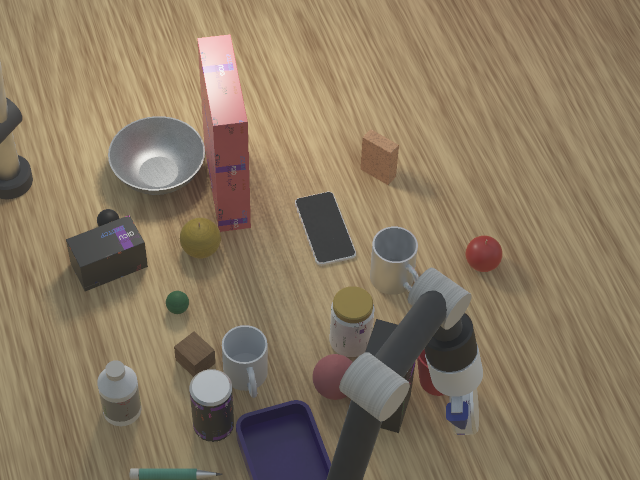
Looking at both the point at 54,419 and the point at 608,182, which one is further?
the point at 608,182

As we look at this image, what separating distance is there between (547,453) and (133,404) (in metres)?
0.664

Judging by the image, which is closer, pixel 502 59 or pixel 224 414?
pixel 224 414

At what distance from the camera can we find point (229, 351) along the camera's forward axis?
7.788 ft

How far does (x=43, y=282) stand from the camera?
2483mm

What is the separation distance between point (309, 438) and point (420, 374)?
208 millimetres

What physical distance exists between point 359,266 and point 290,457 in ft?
1.289

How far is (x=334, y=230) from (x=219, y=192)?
22.5 cm

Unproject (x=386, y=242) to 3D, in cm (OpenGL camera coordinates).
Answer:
(11.4, -0.4, -248.2)

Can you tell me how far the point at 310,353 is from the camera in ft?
7.905

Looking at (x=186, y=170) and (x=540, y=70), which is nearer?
(x=186, y=170)

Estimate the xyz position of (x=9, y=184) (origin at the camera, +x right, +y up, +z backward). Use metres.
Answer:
(-0.552, 0.099, -2.564)

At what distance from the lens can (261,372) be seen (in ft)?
7.683

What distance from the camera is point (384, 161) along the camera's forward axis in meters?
2.582

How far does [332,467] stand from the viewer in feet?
6.146

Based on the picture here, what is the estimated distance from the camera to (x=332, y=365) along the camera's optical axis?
90.97 inches

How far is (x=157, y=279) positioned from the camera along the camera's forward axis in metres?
2.492
